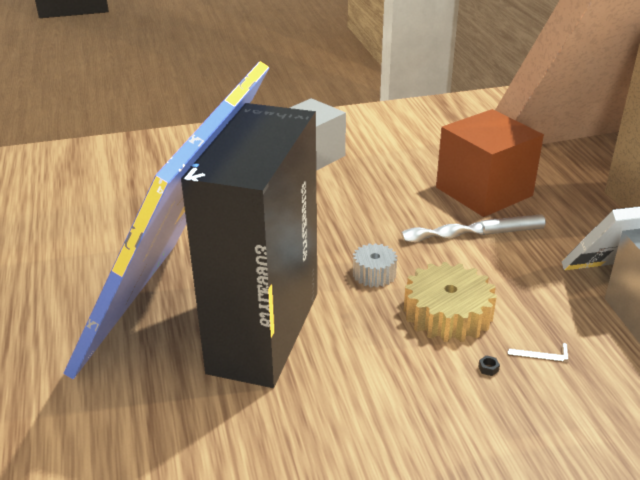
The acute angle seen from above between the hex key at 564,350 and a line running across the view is 11 deg.
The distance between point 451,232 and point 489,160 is 5.4 cm.
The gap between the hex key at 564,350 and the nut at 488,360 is 1.1 cm.
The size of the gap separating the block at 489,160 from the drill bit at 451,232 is 1.4 cm.
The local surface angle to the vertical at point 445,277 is 90 deg.
